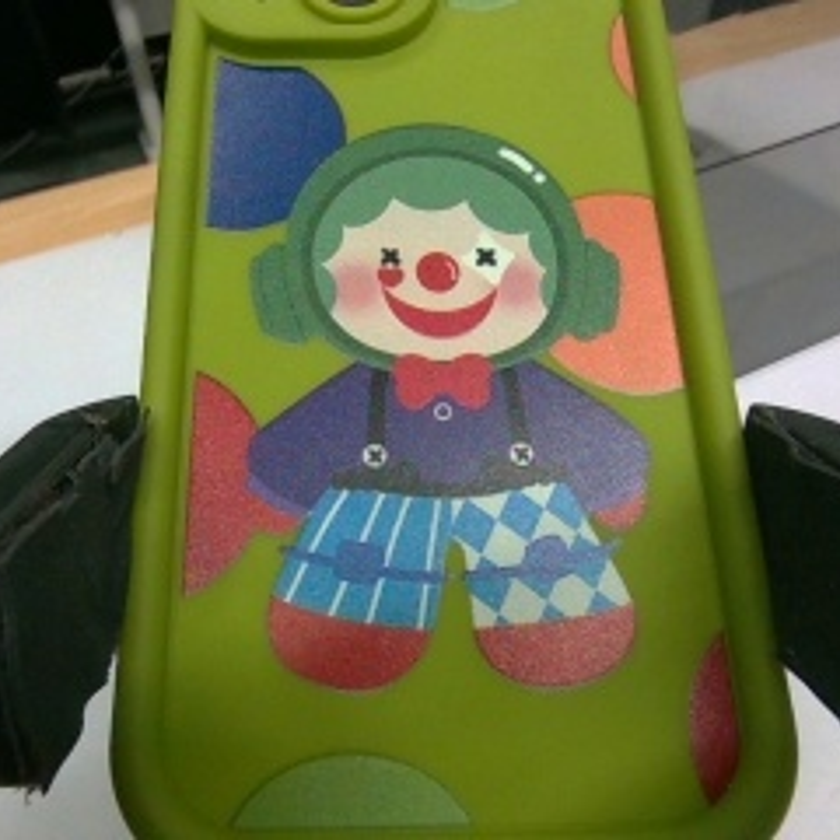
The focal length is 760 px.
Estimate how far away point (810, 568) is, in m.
0.08
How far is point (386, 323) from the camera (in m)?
0.09
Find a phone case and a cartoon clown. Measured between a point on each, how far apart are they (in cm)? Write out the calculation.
Phone case: at (446, 638), depth ≈ 8.3 cm
Cartoon clown: at (435, 271), depth ≈ 9.5 cm
Gap in the image plane ≈ 4.3 cm
Depth gap = 9.5 - 8.3 = 1.2 cm
Total distance = sqrt(gap in the image plane^2 + depth gap^2) = sqrt(4.3^2 + 1.2^2) = 4.5 cm
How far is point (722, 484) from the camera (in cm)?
8.6
